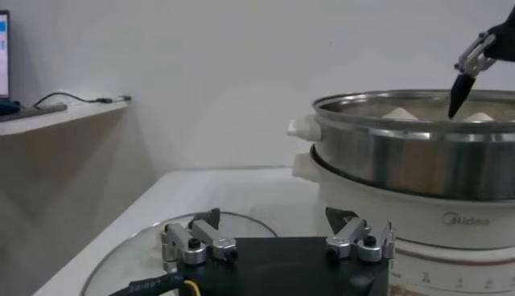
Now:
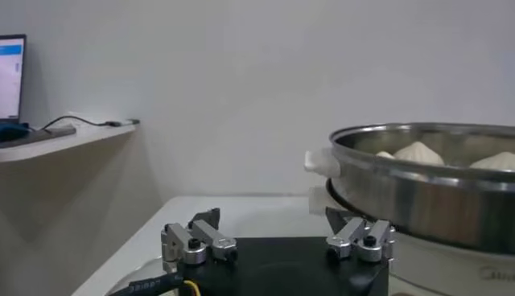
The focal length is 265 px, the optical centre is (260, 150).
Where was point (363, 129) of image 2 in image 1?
[346, 97]
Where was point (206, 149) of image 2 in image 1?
[198, 124]
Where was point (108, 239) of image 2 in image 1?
[106, 215]
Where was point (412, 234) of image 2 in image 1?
[387, 188]
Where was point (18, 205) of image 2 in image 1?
[16, 184]
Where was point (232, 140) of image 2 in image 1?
[224, 115]
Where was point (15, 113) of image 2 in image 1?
[5, 92]
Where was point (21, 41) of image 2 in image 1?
[4, 18]
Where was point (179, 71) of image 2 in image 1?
[168, 45]
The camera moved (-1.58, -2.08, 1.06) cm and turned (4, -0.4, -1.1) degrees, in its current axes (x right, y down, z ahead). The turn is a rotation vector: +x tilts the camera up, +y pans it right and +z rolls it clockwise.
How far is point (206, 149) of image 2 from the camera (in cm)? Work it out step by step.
Match in image 1: (198, 124)
Lens distortion: small
Without the rotation = (198, 124) rotated by (-4, 0.4, 1.1) degrees = (201, 141)
Shift in y = 141 − 149 = -8 px, too small to triangulate
Estimated depth ≈ 72.4 cm
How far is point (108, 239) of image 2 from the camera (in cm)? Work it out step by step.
Match in image 1: (106, 215)
Lens distortion: small
Without the rotation = (106, 215) rotated by (-4, 0.4, 1.1) degrees = (104, 232)
Shift in y = 232 − 239 = -7 px, too small to triangulate
Estimated depth ≈ 80.9 cm
